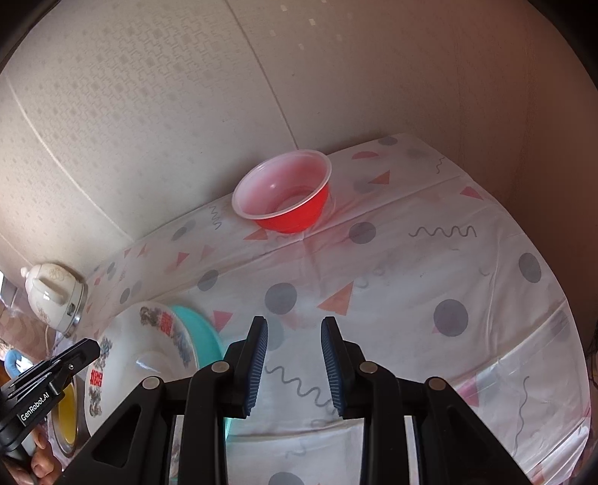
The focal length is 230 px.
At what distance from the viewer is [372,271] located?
0.645 feet

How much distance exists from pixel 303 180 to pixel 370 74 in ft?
0.78

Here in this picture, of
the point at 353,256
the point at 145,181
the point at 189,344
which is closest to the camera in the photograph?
the point at 189,344

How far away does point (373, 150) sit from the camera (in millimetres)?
318

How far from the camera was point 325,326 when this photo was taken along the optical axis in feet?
0.35

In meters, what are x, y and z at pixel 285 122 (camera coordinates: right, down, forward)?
(-0.022, -0.198, 0.347)

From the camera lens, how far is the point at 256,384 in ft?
0.25

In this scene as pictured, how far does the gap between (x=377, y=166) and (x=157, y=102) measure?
34.1 centimetres

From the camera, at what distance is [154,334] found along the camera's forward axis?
193 mm

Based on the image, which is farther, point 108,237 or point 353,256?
point 108,237

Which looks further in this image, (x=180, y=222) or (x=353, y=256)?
(x=180, y=222)

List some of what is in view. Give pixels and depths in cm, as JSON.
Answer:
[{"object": "red bowl", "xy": [295, 209], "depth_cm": 21.0}]

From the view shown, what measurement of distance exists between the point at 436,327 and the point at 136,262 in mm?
461

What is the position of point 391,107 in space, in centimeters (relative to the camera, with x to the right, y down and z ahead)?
(16.8, -25.0, 34.9)

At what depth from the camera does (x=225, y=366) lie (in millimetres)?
73

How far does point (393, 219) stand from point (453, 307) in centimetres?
10.7

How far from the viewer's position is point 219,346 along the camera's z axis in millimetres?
188

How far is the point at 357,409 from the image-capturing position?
6.0cm
